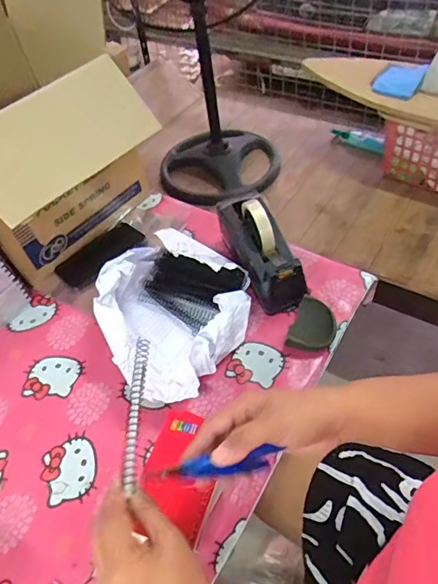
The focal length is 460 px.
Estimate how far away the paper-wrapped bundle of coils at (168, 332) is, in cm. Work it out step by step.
Opposite edges: (112, 259), (197, 396)
Actual size ≈ 24.6 cm
Size in pixels = √((197 - 112)² + (396 - 259)²) = 161 px
Distance from the camera = focal length · actual size / size in pixels = 460 · 24.6 / 161 = 70.3 cm
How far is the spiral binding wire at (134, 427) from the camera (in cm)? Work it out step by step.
Opposite edges: (142, 337), (127, 495)
Actual size ≈ 14.6 cm
Size in pixels = √((142 - 127)² + (495 - 337)²) = 159 px
Distance from the camera = focal length · actual size / size in pixels = 460 · 14.6 / 159 = 42.2 cm
